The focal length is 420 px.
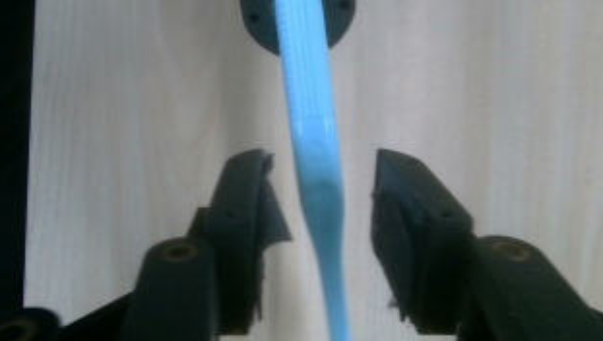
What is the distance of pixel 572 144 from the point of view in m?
0.19

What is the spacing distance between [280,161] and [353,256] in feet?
0.17

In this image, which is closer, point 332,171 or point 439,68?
point 332,171

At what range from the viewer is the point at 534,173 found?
7.38 inches

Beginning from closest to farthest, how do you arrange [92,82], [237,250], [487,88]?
[237,250]
[92,82]
[487,88]

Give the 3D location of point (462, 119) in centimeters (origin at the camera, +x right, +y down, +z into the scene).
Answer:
(6.8, -2.2, 18.2)

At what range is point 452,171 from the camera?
182mm

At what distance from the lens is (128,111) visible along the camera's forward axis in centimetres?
16.2

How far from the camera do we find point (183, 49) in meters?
0.16

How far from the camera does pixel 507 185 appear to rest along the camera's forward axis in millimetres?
186

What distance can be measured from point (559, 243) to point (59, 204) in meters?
0.21

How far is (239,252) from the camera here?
7.1cm

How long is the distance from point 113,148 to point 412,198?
12.7 cm

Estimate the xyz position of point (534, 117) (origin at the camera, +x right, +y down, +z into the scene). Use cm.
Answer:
(10.1, -2.3, 18.6)

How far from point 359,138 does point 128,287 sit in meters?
0.11

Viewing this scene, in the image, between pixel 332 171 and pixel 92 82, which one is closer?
pixel 332 171

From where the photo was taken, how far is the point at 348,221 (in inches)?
6.98

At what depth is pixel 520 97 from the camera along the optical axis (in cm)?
18.5

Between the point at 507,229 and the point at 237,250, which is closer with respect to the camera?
the point at 237,250

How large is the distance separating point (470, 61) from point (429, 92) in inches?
0.89

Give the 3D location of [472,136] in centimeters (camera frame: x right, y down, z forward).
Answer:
(7.3, -1.5, 18.3)

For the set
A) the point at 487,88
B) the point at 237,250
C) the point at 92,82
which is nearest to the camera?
the point at 237,250
